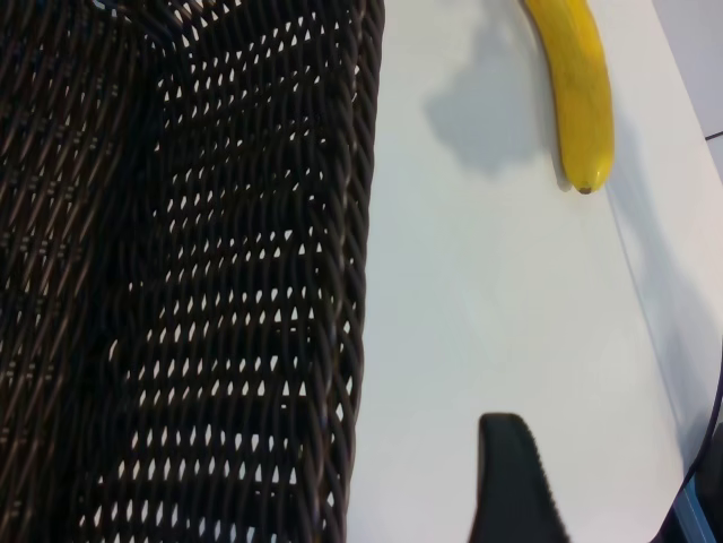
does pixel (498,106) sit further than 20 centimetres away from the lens yes
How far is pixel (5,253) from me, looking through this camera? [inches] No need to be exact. It's about 7 inches away.
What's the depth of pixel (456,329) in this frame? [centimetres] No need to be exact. 31 centimetres, roughly.
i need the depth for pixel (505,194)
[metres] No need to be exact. 0.36 metres.
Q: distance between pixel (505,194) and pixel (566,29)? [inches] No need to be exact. 5 inches or so.
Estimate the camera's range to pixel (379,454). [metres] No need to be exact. Depth: 0.26 metres.
